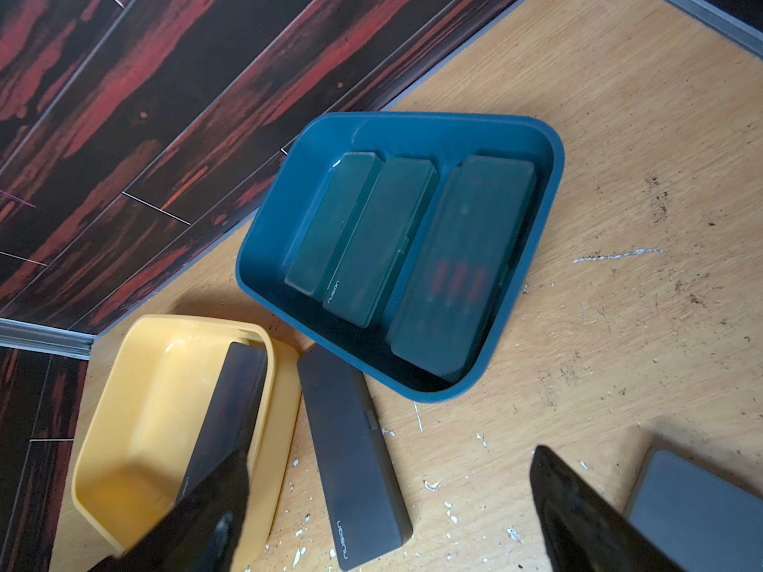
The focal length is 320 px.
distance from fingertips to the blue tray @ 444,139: 324 mm
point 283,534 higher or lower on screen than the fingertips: lower
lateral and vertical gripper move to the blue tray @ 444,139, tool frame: 61 mm to the right and 61 mm up
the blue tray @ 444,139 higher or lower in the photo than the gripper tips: higher
